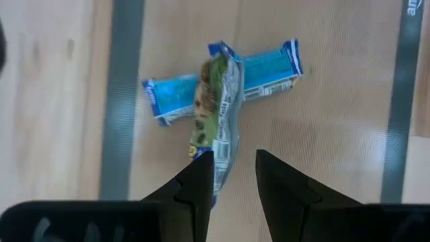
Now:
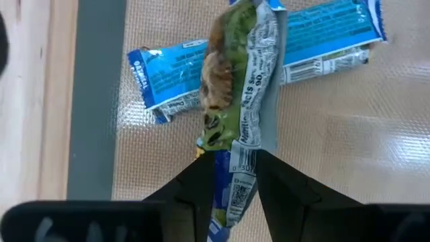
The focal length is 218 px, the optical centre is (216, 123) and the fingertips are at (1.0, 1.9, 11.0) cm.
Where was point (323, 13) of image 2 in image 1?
[262, 59]
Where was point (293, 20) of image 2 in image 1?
[245, 63]
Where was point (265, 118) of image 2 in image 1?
[232, 123]
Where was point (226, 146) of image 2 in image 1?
[209, 143]
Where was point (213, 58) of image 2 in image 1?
[203, 87]
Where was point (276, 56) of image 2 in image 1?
[238, 86]
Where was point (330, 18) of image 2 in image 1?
[267, 62]
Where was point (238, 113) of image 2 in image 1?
[217, 119]
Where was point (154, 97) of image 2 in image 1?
[160, 110]
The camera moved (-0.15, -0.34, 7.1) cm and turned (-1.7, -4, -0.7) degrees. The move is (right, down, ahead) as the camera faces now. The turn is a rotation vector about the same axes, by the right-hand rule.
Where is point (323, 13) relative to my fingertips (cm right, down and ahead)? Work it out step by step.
Same point in image 1: (262, 59)
Lens distortion: small
Without the rotation = (262, 59) rotated by (1.7, 4, 0.7) degrees = (280, 51)
Disparity in x = 280 - 323 = -43 px
Pixels from centre = 280 - 216 = 64 px
Depth = (focal length * move right - pixels from centre * move ahead) / disparity = (218 * (-0.15) - 64 * 7.1) / (-43) = (-32.7 - 454.4) / (-43) = -487.1 / (-43) = 11.3 cm
Right of the camera = (x - centre x) * depth / focal length = (323 - 216) * 11.3 / 218 = 5.5 cm
Down from the camera = (y - centre y) * depth / focal length = (13 - 123) * 11.3 / 218 = -5.7 cm
Offset = (right, down, depth) - fingertips = (5.5, -5.7, 11.3) - (1.0, 1.9, 11.0) = (4.5, -7.6, 0.3) cm
Between the fingers? no
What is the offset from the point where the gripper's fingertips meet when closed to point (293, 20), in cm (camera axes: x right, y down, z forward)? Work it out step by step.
Same point in image 1: (245, 63)
Lens distortion: small
Without the rotation = (245, 63) rotated by (1.7, 4, 0.7) degrees = (262, 56)
Disparity in y = 56 - 20 = 36 px
Pixels from centre = 56 - 123 = -67 px
Depth = (focal length * move down - pixels from centre * move ahead) / disparity = (218 * (-0.34) - (-67) * 7.1) / 36 = (-74.12 - (-475.7)) / 36 = 401.58 / 36 = 11.2 cm
Right of the camera = (x - centre x) * depth / focal length = (293 - 216) * 11.2 / 218 = 4.0 cm
Down from the camera = (y - centre y) * depth / focal length = (20 - 123) * 11.2 / 218 = -5.3 cm
Offset = (right, down, depth) - fingertips = (4.0, -5.3, 11.2) - (1.0, 1.9, 11.0) = (3.0, -7.2, 0.2) cm
Between the fingers? no
